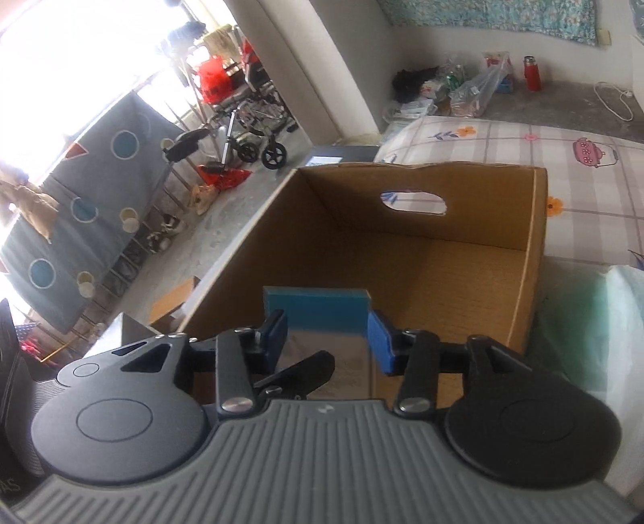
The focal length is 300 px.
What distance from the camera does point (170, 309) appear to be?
3.652 feet

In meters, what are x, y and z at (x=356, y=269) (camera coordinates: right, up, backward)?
(0.037, -0.027, -0.386)

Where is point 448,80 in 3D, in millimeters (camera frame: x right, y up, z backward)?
(646, 894, -1340)

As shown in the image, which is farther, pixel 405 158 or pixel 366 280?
pixel 405 158

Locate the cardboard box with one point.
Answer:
(402,250)

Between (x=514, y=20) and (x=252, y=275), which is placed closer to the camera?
(x=252, y=275)

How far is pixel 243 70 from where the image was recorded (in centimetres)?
166.3

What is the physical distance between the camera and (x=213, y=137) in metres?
1.860

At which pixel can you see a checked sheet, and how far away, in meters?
(523, 140), 0.399 meters

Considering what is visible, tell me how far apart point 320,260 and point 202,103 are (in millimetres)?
2129

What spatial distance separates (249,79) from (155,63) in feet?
3.381

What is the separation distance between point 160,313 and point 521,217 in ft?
4.287

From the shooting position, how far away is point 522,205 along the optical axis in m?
0.242

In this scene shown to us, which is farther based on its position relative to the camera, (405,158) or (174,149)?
(174,149)

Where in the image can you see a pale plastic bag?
[603, 314]

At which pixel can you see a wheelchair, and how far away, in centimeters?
(250,120), 164.8 centimeters

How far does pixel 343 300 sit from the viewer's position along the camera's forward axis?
14.7cm

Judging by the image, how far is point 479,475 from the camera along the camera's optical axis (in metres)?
0.036

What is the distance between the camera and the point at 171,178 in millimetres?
2146

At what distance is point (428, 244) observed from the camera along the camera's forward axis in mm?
354

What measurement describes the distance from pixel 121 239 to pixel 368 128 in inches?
76.08
